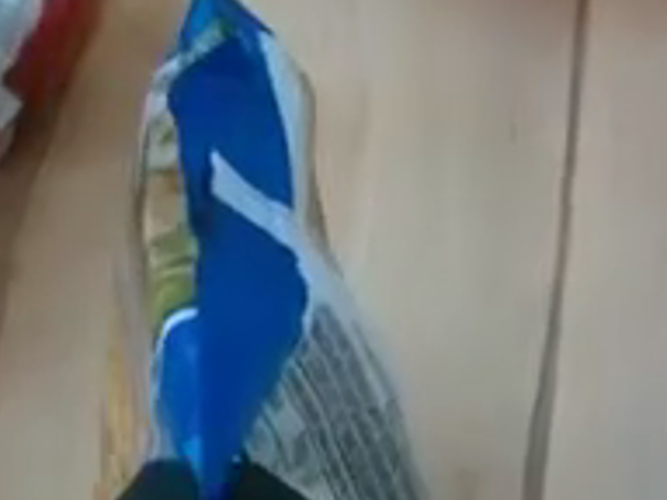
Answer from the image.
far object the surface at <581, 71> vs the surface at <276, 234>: The surface at <581, 71>
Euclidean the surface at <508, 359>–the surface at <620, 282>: 2.6 cm
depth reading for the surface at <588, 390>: 23.2 cm
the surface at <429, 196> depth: 25.0 cm
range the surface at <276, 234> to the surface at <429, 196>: 12.7 cm
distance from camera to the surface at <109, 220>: 26.0 cm
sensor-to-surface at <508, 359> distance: 23.6 cm
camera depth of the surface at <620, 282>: 23.8 cm
